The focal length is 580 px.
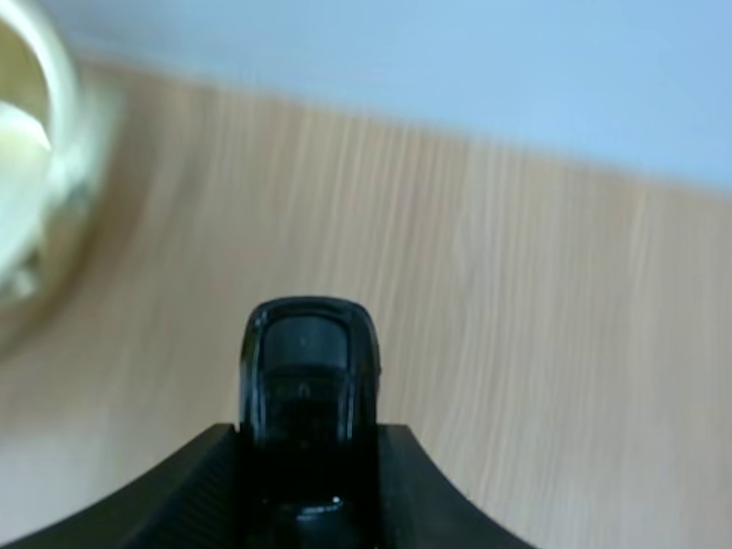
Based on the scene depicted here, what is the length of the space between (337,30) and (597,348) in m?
0.175

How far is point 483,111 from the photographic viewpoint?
0.267 meters

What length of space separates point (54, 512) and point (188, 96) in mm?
192

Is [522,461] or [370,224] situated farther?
[370,224]

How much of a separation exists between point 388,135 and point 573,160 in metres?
0.092

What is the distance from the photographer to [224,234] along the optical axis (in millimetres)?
259

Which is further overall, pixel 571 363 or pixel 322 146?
pixel 322 146

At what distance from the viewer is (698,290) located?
0.864ft

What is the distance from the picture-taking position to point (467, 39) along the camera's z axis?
23.1 cm

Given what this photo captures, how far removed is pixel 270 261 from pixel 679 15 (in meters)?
0.181

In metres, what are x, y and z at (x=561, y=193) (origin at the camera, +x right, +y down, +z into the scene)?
(0.094, -0.039, 0.278)

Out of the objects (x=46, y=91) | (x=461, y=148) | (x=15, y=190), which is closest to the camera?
(x=46, y=91)

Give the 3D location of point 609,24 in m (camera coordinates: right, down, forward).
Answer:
(0.088, -0.090, 0.209)

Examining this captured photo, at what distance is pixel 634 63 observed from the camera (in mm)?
223

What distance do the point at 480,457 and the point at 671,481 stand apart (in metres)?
0.080

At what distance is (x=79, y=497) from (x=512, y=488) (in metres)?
0.166

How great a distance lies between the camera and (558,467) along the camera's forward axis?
0.752ft

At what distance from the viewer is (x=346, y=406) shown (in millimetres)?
109

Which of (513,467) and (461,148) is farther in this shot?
(461,148)

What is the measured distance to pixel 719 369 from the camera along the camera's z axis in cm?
24.9

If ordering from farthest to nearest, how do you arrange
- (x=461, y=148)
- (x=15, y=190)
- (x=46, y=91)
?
(x=461, y=148), (x=15, y=190), (x=46, y=91)

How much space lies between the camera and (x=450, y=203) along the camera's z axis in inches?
10.71

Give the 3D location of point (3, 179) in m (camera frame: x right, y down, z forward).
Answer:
(-0.154, -0.040, 0.247)
